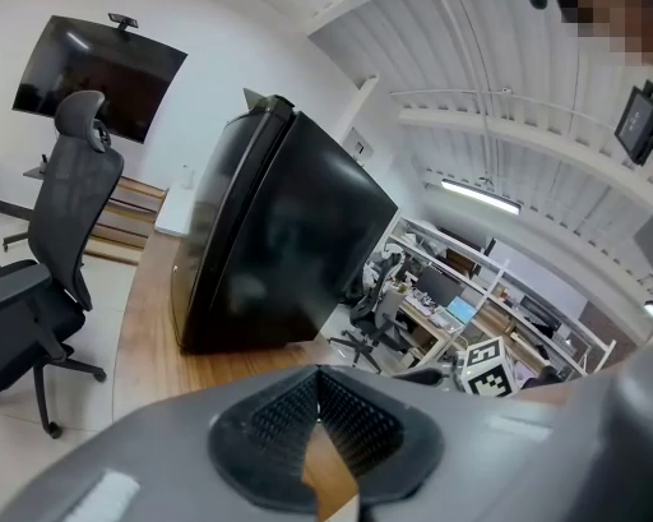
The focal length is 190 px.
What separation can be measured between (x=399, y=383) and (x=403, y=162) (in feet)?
11.685

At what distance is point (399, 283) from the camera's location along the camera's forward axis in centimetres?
250.4

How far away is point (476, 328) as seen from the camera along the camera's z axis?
97.39 inches

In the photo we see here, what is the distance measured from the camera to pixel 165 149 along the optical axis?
3.864 feet

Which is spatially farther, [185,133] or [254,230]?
[185,133]

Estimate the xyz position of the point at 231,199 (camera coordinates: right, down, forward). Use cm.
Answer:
(-13.0, -8.7, 24.4)

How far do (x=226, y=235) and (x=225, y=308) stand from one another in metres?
0.142

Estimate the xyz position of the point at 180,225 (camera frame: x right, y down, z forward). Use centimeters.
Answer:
(-65.9, -17.1, 73.4)

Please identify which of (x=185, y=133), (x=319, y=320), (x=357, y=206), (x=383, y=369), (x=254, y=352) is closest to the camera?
(x=357, y=206)

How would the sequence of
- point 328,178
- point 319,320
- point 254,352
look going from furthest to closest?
point 319,320
point 254,352
point 328,178

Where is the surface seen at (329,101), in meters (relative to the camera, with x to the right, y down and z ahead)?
(0.062, -1.784, 1.826)

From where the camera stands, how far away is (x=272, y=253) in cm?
32.0

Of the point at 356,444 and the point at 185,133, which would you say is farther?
the point at 185,133

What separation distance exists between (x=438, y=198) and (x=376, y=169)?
2.005 m

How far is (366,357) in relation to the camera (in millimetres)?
1857

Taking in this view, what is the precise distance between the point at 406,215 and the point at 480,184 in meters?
1.462

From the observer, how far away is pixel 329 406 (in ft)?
0.299

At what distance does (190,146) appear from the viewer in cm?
129.3

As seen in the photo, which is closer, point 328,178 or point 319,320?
point 328,178

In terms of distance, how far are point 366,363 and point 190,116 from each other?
2.879 m

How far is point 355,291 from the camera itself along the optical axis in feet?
8.936

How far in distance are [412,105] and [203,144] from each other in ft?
8.285

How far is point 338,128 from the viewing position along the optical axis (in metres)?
2.013
